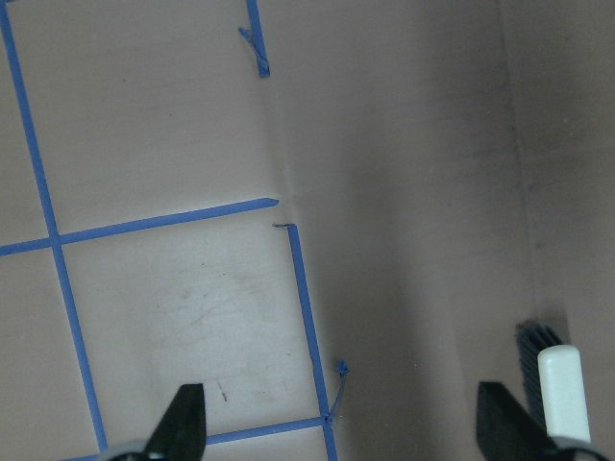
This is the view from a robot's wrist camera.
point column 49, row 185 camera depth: 44.9cm
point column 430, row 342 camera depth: 46.8cm
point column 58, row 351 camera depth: 46.7cm
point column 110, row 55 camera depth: 43.7cm
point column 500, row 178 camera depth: 45.2cm
